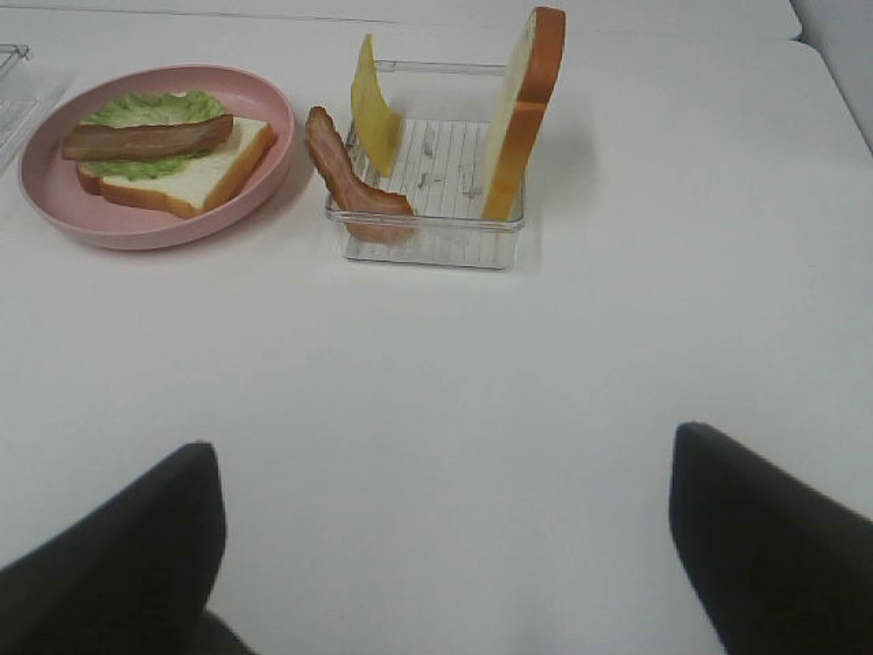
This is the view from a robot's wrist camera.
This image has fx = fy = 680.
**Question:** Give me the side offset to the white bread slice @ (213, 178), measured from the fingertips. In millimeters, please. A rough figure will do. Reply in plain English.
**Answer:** Lining my fingers up with the white bread slice @ (213, 178) takes a sideways move of 157 mm left.

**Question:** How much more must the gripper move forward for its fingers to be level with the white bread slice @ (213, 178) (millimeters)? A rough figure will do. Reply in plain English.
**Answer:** The forward offset of the white bread slice @ (213, 178) from the gripper's fingertips along the gripper's pointing direction is 410 mm.

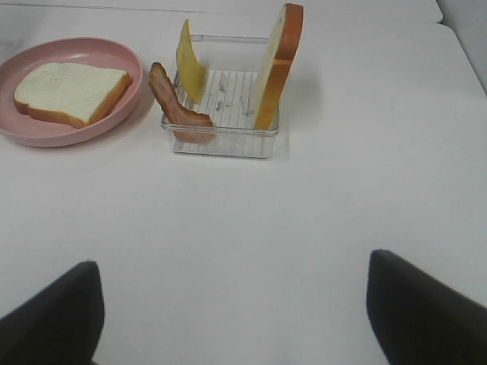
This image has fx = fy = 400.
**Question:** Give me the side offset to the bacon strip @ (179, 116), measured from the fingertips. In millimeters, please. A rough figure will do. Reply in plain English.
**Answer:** Lining my fingers up with the bacon strip @ (179, 116) takes a sideways move of 49 mm left.

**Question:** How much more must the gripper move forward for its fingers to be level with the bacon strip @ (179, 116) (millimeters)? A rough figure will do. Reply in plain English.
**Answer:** The forward offset of the bacon strip @ (179, 116) from the gripper's fingertips along the gripper's pointing direction is 354 mm.

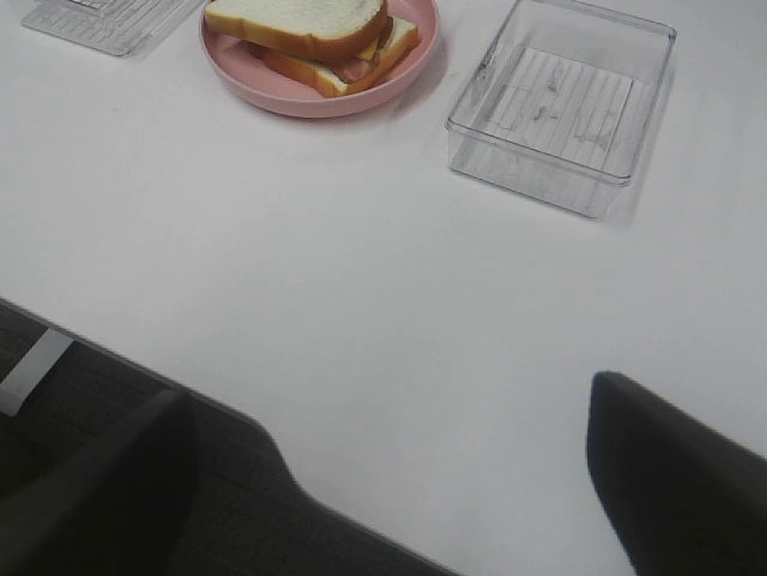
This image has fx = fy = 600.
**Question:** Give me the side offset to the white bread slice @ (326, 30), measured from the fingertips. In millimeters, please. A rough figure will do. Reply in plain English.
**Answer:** Lining my fingers up with the white bread slice @ (326, 30) takes a sideways move of 36 mm left.

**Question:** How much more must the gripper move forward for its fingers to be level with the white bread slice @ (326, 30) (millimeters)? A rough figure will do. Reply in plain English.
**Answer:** The forward offset of the white bread slice @ (326, 30) from the gripper's fingertips along the gripper's pointing direction is 404 mm.

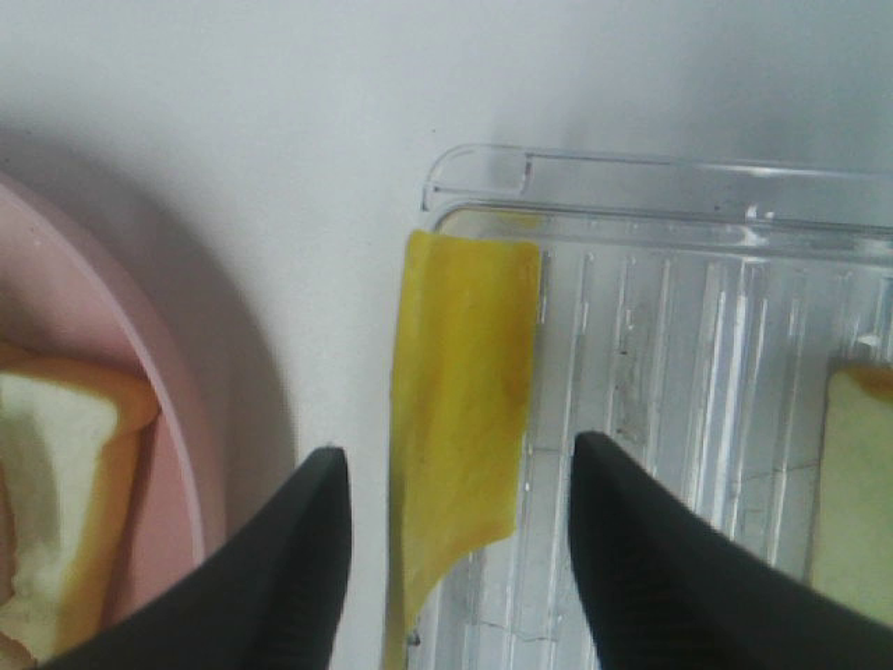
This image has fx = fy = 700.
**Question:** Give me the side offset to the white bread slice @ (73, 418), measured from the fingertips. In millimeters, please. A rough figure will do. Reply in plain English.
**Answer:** Lining my fingers up with the white bread slice @ (73, 418) takes a sideways move of 93 mm left.

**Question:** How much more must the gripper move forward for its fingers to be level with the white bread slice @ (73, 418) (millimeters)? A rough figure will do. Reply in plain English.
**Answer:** The forward offset of the white bread slice @ (73, 418) from the gripper's fingertips along the gripper's pointing direction is 57 mm.

